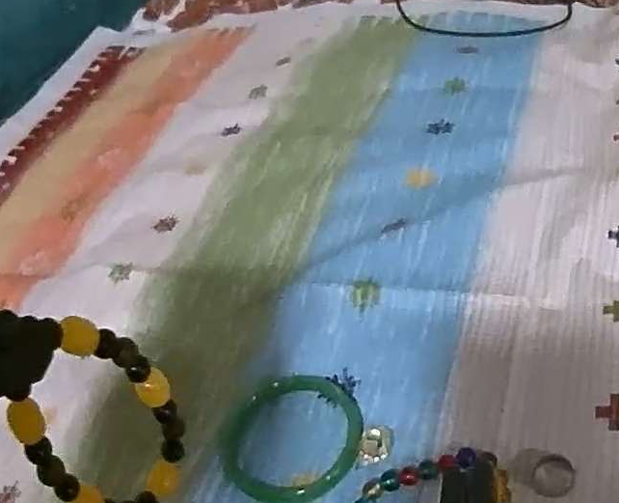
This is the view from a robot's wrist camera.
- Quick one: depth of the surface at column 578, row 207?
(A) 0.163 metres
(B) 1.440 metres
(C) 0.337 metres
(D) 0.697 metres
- C
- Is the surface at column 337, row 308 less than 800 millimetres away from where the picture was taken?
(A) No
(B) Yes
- B
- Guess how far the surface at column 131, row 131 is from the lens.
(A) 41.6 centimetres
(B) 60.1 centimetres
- B
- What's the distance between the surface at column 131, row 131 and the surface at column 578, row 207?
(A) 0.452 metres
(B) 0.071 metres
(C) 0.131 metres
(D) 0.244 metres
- A
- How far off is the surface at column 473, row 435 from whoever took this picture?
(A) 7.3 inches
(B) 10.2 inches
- B
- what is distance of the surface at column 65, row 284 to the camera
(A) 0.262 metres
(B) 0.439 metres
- B
